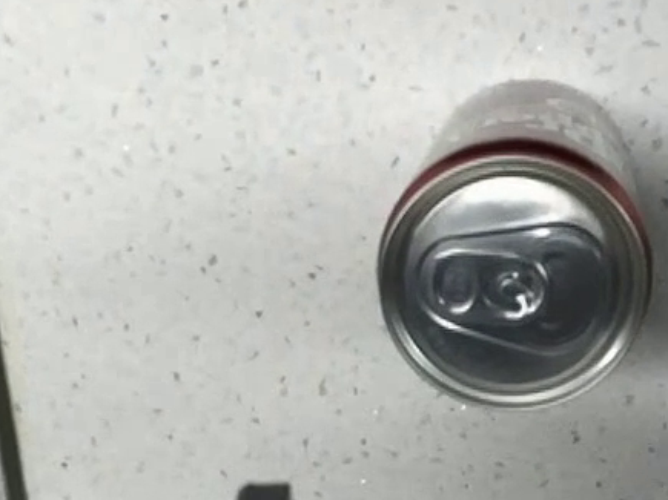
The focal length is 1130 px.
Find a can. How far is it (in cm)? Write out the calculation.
Pixel: (515, 267)
Opposite edges: (381, 244), (648, 244)
Size in the image = 648 - 381 = 267 px
Real size ≈ 5.3 cm
Depth = focal length · real size / size in the image = 1130 · 5.3 / 267 = 22.4 cm
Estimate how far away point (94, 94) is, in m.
0.33
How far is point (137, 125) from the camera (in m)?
0.33
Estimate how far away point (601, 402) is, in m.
0.34
